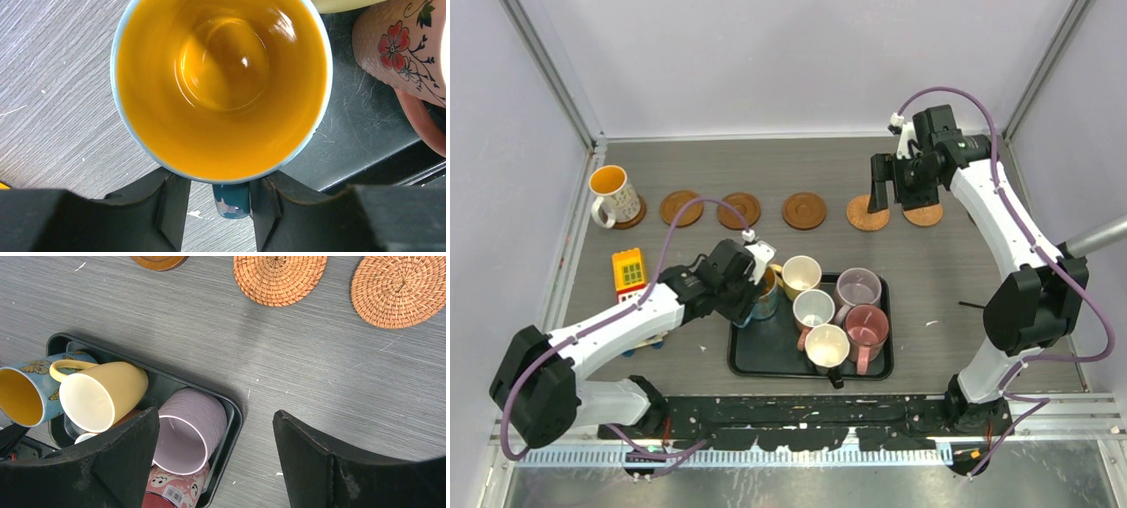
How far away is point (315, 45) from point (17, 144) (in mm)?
282

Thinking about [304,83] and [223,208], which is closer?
[304,83]

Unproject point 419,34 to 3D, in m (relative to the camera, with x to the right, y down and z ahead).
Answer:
(0.087, -0.041, 0.099)

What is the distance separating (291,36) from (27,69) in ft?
0.750

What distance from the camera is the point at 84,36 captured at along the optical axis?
190 millimetres

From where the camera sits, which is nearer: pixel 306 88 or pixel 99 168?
pixel 306 88

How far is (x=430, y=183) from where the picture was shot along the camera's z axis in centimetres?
22.6

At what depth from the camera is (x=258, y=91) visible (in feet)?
0.458

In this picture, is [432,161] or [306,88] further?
[432,161]

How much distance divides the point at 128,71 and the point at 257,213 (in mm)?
84

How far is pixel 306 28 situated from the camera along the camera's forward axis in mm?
88

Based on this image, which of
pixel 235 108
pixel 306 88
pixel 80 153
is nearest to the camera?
pixel 306 88

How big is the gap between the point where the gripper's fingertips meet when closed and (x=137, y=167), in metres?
0.118

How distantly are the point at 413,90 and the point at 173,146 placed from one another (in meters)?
0.128

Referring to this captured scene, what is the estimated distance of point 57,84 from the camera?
0.670 ft

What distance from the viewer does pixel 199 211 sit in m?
0.244

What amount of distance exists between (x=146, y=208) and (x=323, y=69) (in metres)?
0.079

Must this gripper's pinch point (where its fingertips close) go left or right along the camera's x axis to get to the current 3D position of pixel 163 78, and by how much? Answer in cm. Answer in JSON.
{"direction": "left", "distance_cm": 2.9}

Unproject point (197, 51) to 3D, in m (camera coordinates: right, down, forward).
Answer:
(-0.016, -0.046, 0.138)

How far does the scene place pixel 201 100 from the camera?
0.142m

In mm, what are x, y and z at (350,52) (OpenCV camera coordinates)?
(107, -63, 187)

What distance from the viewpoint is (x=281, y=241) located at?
0.067 m

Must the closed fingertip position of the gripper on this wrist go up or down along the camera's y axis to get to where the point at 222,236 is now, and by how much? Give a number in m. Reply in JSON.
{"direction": "down", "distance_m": 0.104}

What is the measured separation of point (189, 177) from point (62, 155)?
198mm

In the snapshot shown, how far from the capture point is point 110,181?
0.235 meters

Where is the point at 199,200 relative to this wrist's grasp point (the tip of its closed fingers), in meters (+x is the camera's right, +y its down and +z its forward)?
(-0.022, 0.059, 0.090)

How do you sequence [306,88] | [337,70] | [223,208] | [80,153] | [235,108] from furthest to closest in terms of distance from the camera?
[80,153] > [337,70] > [235,108] > [223,208] > [306,88]
